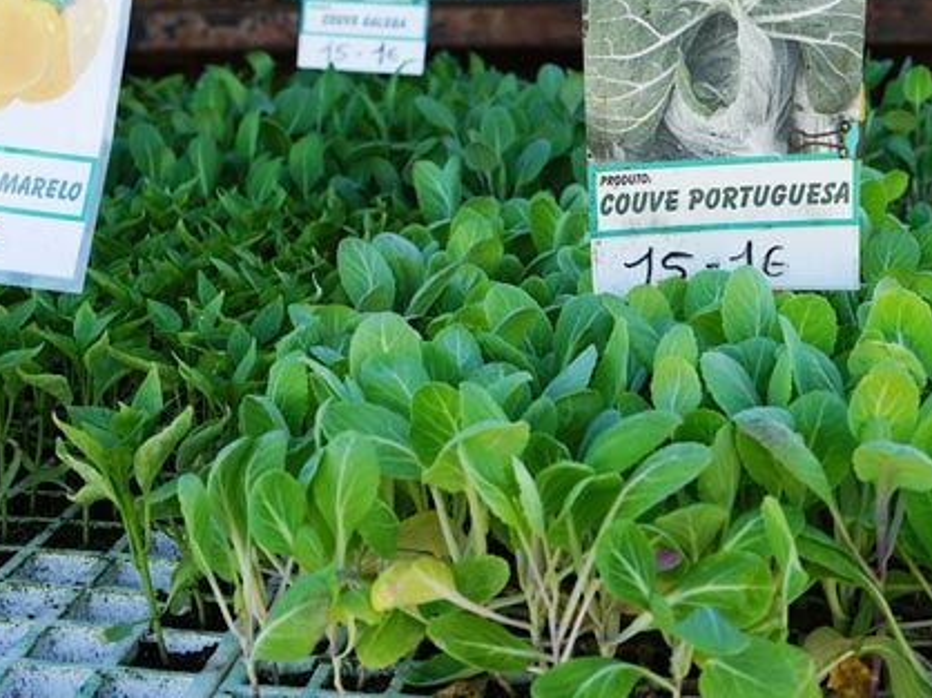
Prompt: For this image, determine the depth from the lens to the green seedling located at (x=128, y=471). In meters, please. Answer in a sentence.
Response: From where the picture was taken, the green seedling located at (x=128, y=471) is about 1.232 meters away.

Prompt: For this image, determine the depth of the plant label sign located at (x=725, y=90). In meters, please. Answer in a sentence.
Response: From where the picture was taken, the plant label sign located at (x=725, y=90) is about 1.334 meters away.

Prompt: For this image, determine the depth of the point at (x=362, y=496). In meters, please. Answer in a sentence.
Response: From where the picture was taken, the point at (x=362, y=496) is about 1.089 meters away.

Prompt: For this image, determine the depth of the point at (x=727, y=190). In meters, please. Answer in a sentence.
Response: From where the picture was taken, the point at (x=727, y=190) is about 1.351 meters away.

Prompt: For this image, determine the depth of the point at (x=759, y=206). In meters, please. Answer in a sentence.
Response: From where the picture was taken, the point at (x=759, y=206) is about 1.351 meters away.

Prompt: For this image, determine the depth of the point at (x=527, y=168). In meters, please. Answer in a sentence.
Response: From where the picture was taken, the point at (x=527, y=168) is about 1.746 meters away.

